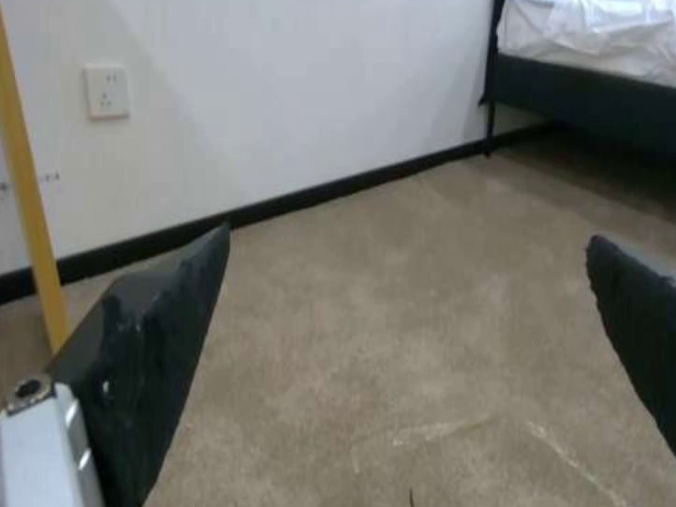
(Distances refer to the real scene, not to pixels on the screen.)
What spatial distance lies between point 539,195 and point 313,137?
83.0 centimetres

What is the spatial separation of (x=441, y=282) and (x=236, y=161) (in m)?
0.628

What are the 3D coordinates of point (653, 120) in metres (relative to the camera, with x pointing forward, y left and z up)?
(1.384, -1.008, 0.320)

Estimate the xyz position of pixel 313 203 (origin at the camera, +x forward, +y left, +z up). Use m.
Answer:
(1.507, 0.078, 0.123)

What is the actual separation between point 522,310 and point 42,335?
104.6 cm

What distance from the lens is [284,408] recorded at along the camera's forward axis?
0.829 meters

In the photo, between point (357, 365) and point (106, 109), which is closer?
point (357, 365)

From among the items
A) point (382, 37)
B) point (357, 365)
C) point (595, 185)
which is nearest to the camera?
point (357, 365)

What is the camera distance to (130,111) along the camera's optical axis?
113.8 centimetres

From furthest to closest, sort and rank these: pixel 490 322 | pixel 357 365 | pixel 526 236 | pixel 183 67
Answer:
pixel 526 236
pixel 183 67
pixel 490 322
pixel 357 365

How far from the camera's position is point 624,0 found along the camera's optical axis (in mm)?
1429

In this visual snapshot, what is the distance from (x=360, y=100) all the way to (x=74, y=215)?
2.829 ft

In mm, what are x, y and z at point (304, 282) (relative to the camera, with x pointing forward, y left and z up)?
(1155, 81, -55)

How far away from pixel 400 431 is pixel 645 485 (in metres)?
0.396

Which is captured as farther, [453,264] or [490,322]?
[453,264]

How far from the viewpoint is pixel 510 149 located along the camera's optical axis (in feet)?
6.640

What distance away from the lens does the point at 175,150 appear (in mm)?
1221

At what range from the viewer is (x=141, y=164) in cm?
118.0

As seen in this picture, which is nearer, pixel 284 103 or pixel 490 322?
pixel 490 322

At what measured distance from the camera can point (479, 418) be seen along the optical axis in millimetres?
805

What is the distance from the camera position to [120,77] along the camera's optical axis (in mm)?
1109

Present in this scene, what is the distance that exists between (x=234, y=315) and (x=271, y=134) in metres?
0.489

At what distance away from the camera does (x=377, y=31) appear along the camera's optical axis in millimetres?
1509
